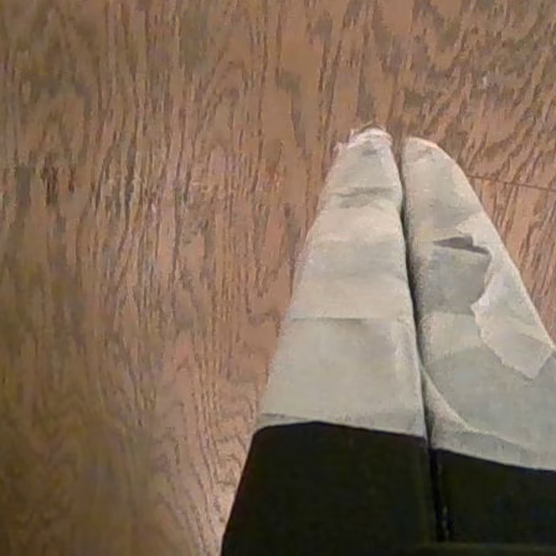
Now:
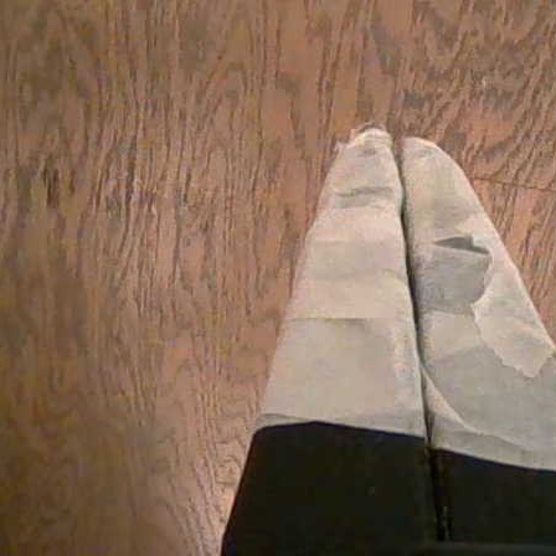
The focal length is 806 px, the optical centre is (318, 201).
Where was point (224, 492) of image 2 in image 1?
[224, 491]
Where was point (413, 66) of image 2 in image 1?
[414, 64]
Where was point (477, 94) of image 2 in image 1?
[478, 93]
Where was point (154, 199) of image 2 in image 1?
[154, 197]
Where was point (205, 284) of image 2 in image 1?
[205, 283]
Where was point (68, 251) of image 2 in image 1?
[68, 250]
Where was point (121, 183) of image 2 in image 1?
[120, 181]
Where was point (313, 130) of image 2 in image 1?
[313, 129]
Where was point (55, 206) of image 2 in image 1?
[54, 205]
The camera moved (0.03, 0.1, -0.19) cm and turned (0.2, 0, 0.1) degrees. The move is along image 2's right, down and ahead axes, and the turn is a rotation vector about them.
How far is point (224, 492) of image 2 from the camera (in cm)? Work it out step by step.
Same point in image 1: (224, 491)
Lens distortion: small
Without the rotation = (224, 491) rotated by (-0.2, 0, -0.1) degrees = (224, 494)
Shift in y = 494 - 492 = 2 px, too small to triangulate
Depth by eye ≈ 56.2 cm
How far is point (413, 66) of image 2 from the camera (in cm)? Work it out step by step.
Same point in image 1: (414, 64)
Lens distortion: small
Without the rotation = (414, 64) rotated by (-0.2, 0, -0.1) degrees = (414, 67)
Shift in x = 414 - 413 = 1 px, too small to triangulate
Depth by eye ≈ 53.3 cm
